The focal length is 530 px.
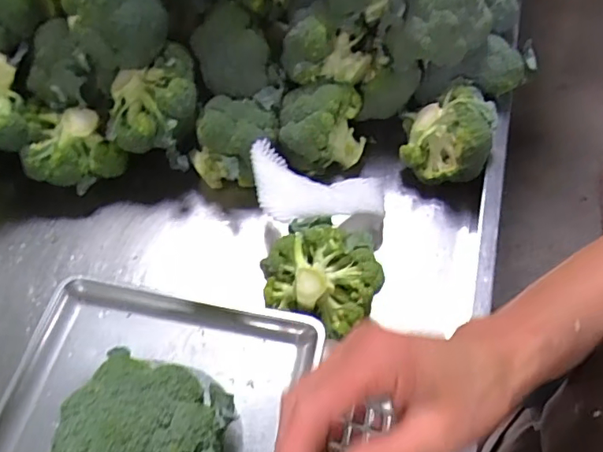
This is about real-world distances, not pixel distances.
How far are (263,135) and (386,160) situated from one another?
19.2cm

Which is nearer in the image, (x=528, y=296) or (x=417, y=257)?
(x=528, y=296)

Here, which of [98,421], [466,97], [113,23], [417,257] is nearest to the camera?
[98,421]

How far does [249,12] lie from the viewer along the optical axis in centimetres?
64.7

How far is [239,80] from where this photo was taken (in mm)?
621

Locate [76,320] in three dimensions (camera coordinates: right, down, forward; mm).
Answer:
(-200, 84, 468)

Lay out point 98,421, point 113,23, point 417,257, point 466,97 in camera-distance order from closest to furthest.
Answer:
point 98,421 < point 113,23 < point 466,97 < point 417,257

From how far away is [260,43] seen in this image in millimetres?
611

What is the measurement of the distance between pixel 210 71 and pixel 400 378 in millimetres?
490

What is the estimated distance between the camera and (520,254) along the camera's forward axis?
5.059ft

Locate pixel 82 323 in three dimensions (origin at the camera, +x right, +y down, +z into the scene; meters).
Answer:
(-0.195, 0.087, 0.468)

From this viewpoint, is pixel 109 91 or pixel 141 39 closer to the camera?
pixel 141 39

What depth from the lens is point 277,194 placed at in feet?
1.844

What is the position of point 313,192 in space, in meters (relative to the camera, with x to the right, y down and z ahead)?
(0.013, -0.037, 0.577)

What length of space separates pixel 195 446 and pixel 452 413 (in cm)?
18.4

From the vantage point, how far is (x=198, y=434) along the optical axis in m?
0.350

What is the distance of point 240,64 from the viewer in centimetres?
60.5

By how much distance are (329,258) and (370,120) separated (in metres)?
0.263

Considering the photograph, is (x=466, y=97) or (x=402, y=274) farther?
(x=402, y=274)

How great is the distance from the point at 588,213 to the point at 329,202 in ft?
4.404

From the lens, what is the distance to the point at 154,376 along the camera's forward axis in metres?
0.371

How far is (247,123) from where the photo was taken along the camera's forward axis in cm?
60.9

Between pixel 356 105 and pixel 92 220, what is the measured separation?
0.358m
